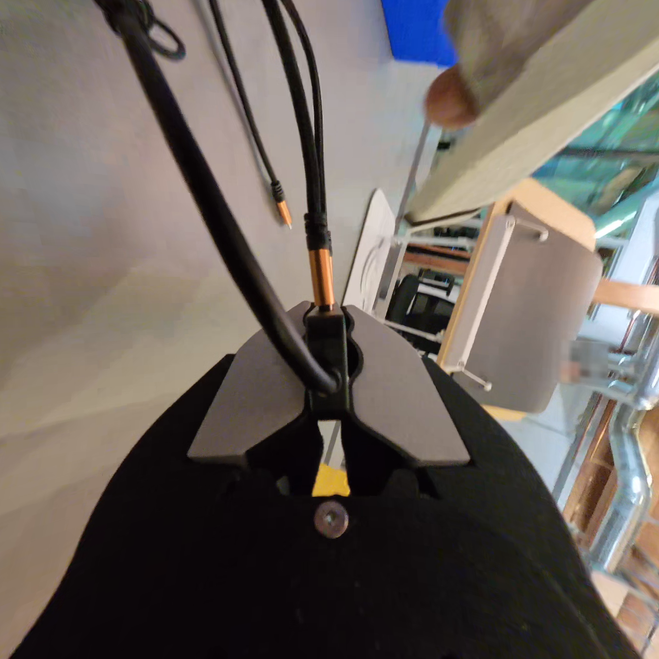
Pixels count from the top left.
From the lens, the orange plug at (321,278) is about 9.0 cm away.
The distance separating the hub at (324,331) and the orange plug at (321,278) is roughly 2.2 cm.
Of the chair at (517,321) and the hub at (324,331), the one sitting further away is the chair.
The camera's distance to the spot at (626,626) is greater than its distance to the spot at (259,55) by 260.4 cm.
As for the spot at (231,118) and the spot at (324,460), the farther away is the spot at (324,460).
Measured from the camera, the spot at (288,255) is 24.9 cm away.
